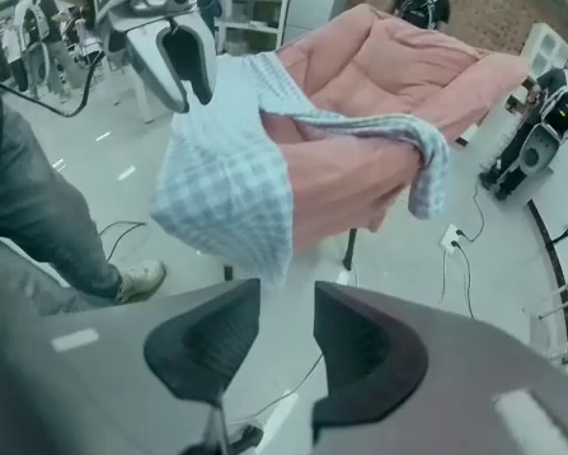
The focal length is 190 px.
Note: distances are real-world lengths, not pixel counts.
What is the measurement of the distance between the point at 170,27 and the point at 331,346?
12.16 inches

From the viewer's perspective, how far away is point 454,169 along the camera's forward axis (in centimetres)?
137.4

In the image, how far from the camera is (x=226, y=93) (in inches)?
14.15

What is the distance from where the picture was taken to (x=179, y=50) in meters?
0.146

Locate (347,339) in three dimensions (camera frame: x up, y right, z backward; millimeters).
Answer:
(-54, 29, -85)

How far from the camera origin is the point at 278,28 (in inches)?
58.82

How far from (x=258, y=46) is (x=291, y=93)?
272.4 cm

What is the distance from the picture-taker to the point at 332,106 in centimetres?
53.0

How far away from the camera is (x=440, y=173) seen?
0.230 m

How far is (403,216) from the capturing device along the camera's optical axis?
101.8 centimetres

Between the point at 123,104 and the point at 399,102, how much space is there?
217.2 cm

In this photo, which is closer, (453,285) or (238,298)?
(238,298)

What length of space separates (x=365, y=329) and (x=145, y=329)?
0.081 m

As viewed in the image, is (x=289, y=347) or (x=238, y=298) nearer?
(x=238, y=298)

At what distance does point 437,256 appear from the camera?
0.914m

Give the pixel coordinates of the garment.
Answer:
(223,186)

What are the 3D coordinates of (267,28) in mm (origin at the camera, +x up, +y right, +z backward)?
(2382, -231, -1547)

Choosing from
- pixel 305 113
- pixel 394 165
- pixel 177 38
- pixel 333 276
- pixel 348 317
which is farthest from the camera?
pixel 333 276
